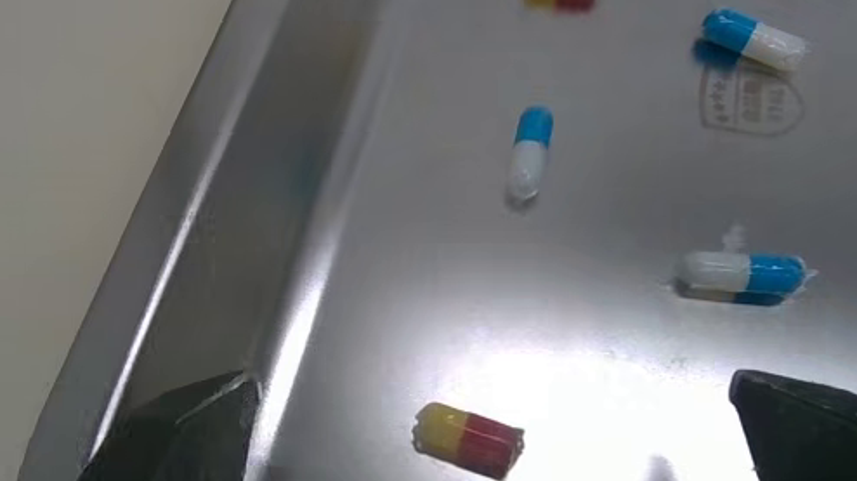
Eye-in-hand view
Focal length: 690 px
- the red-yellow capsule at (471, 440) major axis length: 1.9 centimetres.
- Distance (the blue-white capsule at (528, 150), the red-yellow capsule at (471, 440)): 6.4 centimetres.
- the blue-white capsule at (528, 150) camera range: 14.6 centimetres.
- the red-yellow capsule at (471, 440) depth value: 12.1 centimetres.
